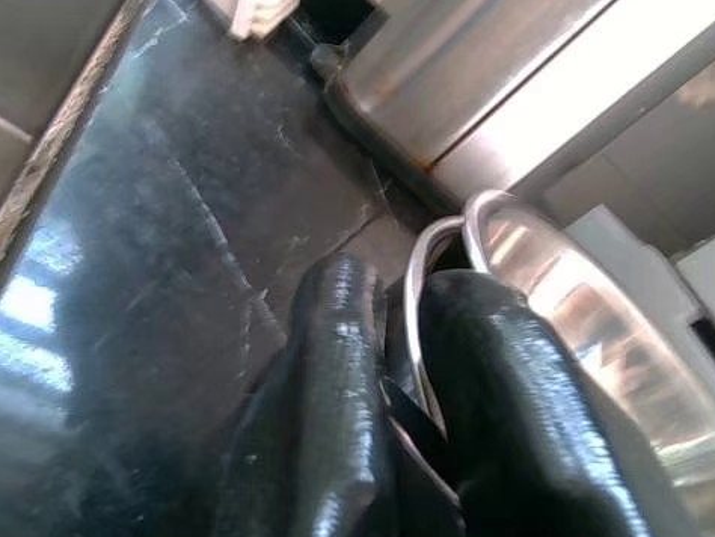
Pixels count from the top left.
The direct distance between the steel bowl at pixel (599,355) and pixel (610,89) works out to 5 in.
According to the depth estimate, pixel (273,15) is 10 in from the camera.
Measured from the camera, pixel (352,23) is 14 in away.
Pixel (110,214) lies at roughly 5 in from the camera.
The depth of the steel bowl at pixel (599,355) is 9 in.
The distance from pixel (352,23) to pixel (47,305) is 12 in.
